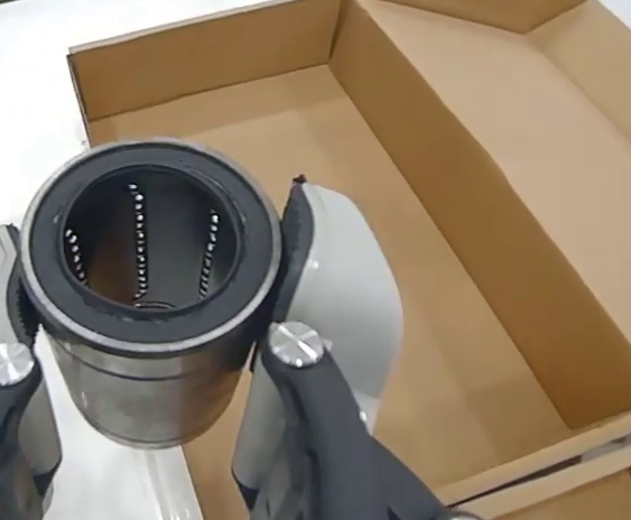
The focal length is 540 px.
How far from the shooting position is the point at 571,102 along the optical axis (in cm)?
45.3

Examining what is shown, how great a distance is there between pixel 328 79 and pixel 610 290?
9.59 inches

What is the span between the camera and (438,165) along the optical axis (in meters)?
0.36

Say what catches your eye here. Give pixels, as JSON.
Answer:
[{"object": "steel linear bearing", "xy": [145, 318]}]

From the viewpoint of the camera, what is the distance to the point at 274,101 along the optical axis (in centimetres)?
41.0

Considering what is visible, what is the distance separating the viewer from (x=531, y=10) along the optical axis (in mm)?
485

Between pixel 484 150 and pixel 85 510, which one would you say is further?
pixel 484 150

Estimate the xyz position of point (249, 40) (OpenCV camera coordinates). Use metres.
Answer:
(-0.047, -0.160, 0.382)

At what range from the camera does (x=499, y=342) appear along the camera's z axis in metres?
0.34

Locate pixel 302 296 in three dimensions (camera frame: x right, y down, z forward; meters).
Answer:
(-0.003, 0.007, 0.105)

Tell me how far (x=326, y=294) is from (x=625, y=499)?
279 mm

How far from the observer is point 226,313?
102 mm

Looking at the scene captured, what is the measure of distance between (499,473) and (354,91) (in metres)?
0.28

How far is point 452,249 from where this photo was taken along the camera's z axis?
36.9 cm

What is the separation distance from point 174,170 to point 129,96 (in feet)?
0.96

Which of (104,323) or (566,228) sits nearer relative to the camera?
(104,323)

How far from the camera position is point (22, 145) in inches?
14.20

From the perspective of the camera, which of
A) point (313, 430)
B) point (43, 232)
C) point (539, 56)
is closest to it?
point (313, 430)
